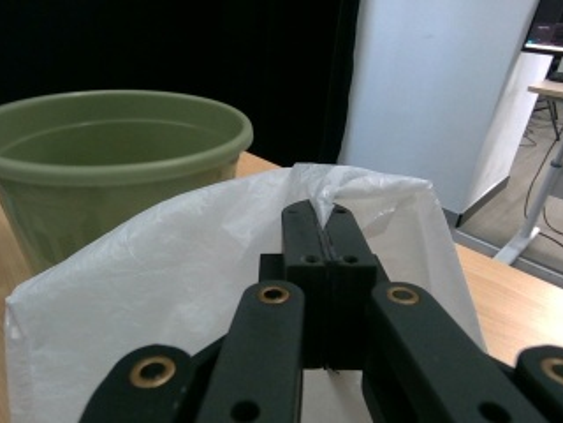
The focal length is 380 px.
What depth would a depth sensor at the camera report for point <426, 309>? Looking through the camera, point <426, 309> is about 6.6 cm away.
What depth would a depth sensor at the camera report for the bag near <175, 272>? Looking through the camera, the bag near <175, 272> is about 15.0 cm away.
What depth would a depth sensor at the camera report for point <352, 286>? Looking through the camera, point <352, 286> is about 7.9 cm away.
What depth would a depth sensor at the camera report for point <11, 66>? Looking through the camera, point <11, 66> is about 109.7 cm away.
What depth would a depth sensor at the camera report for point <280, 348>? Looking through the camera, point <280, 348> is about 5.7 cm away.
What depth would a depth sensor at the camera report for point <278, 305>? Looking through the camera, point <278, 305> is about 6.8 cm away.
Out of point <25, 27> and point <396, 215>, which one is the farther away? Between point <25, 27> and point <396, 215>, the greater distance from the camera belongs to point <25, 27>.
